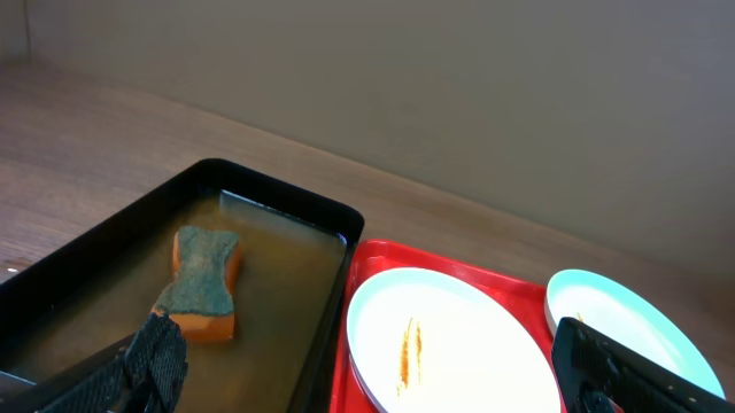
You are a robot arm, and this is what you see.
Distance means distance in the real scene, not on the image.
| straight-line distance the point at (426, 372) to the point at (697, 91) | 57.9 centimetres |
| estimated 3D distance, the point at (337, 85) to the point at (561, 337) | 54.3 centimetres |
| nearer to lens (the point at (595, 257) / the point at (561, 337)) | The point at (561, 337) |
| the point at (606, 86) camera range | 54.5 centimetres |
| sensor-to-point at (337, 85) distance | 57.8 centimetres |
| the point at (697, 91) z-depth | 53.7 centimetres |
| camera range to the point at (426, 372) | 30.0 centimetres |
